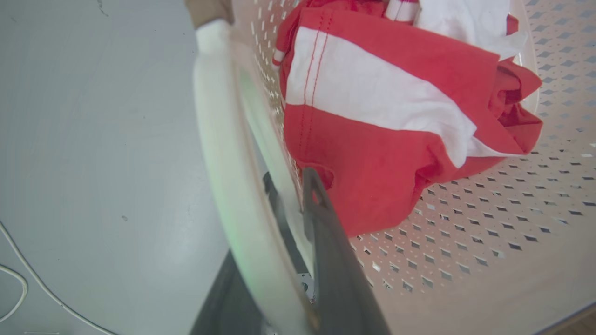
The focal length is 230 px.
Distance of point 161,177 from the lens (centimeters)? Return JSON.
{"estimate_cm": 45.4}

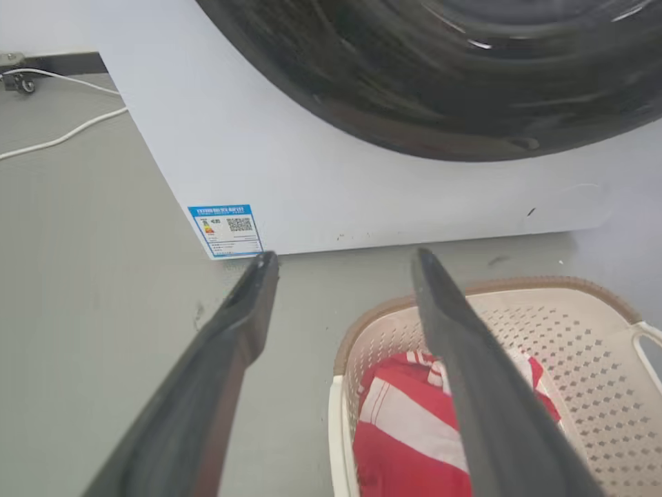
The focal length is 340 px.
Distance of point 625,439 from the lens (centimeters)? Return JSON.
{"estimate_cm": 31.2}

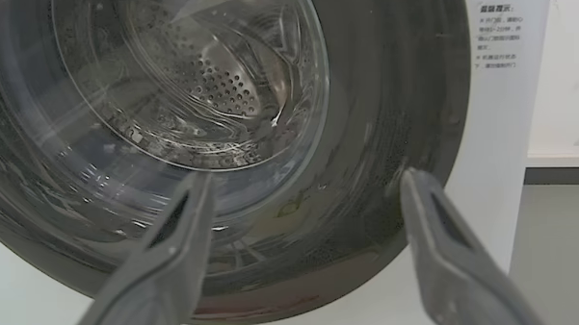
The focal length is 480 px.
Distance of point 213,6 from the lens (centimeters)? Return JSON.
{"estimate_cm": 40.8}

